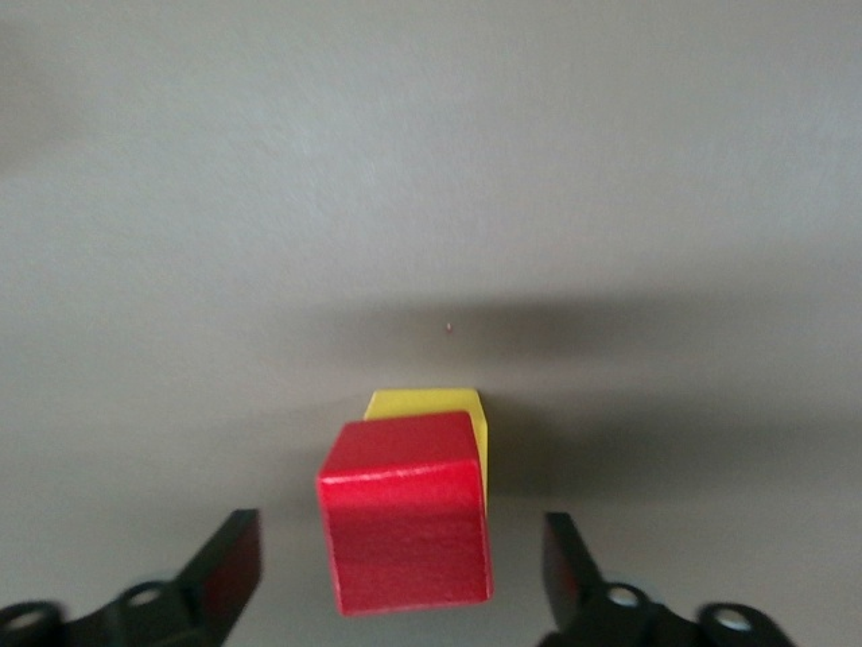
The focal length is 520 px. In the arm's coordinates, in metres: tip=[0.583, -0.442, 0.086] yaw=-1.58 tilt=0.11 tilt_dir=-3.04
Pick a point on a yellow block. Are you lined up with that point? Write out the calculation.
Yellow block: pixel (391, 403)
Going straight down, the gripper lands at: (404, 508)
Offset right in the picture ≈ -0.010 m
Offset up in the picture ≈ 0.011 m
Picture right, in the arm's axes = (cos(yaw), sin(yaw)) = (cos(-1.58), sin(-1.58)) = (-0.009, -1.000)
Picture up, in the arm's axes = (-sin(yaw), cos(yaw)) = (1.000, -0.009)
Move = offset right × picture right + offset up × picture up = -0.010 × (-0.009, -1.000) + 0.011 × (1.000, -0.009) = (0.011, 0.010) m
New position = tip + move = (0.583, -0.442) + (0.011, 0.010) = (0.594, -0.432) m
Length of the move = √(0.011² + 0.010²) = 0.015 m
Lined up (within 0.02 m)? 0.015 < 0.02, so yes
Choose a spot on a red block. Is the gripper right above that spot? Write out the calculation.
Red block: pixel (399, 479)
Going straight down, the gripper lands at: (404, 508)
Offset right in the picture ≈ -0.002 m
Offset up in the picture ≈ 0.011 m
Picture right, in the arm's axes = (cos(yaw), sin(yaw)) = (cos(-1.58), sin(-1.58)) = (-0.009, -1.000)
Picture up, in the arm's axes = (-sin(yaw), cos(yaw)) = (1.000, -0.009)
Move = offset right × picture right + offset up × picture up = -0.002 × (-0.009, -1.000) + 0.011 × (1.000, -0.009) = (0.011, 0.002) m
New position = tip + move = (0.583, -0.442) + (0.011, 0.002) = (0.594, -0.440) m
Length of the move = √(0.011² + 0.002²) = 0.011 m
Lined up (within 0.02 m)? 0.011 < 0.02, so yes
